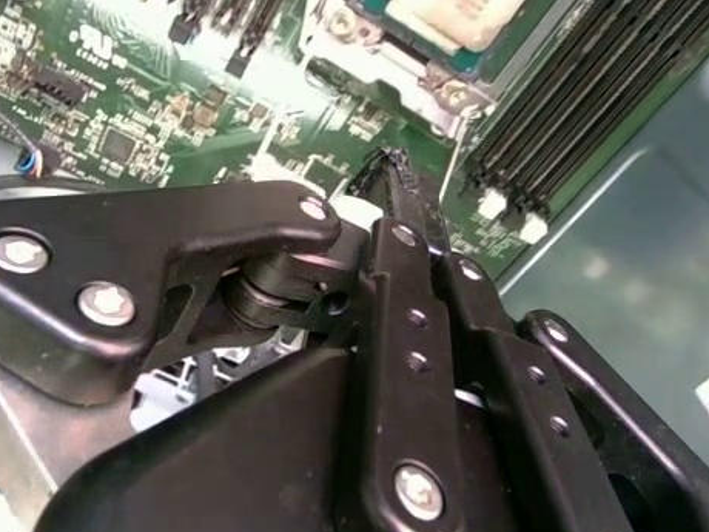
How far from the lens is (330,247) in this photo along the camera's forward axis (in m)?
0.119

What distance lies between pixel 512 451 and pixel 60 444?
58 millimetres

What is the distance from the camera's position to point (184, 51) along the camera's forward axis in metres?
0.213

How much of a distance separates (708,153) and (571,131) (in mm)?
47

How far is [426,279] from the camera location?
0.112 metres

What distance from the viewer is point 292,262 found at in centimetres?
11.2

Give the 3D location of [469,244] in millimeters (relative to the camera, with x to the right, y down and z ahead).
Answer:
(49, -9, 260)

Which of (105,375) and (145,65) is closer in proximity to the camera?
(105,375)

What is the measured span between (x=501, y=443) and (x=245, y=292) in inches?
2.05

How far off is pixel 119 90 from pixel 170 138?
25 mm

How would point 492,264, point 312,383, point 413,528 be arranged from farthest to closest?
point 492,264, point 312,383, point 413,528

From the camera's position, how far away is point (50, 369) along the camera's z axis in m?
0.069

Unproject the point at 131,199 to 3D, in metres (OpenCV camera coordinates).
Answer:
(-0.034, -0.010, 0.093)

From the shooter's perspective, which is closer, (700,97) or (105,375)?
(105,375)

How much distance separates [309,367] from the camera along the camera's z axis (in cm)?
8.8

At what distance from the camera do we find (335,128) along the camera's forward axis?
9.04 inches

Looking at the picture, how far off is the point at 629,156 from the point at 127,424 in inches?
8.32

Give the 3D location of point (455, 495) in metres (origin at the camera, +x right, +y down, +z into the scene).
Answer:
(0.011, 0.025, 0.068)

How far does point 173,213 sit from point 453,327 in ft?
0.182

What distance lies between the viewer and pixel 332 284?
4.61 inches

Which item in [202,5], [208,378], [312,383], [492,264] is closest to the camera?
[312,383]

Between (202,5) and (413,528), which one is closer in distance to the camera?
(413,528)

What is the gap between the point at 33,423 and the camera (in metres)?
0.069
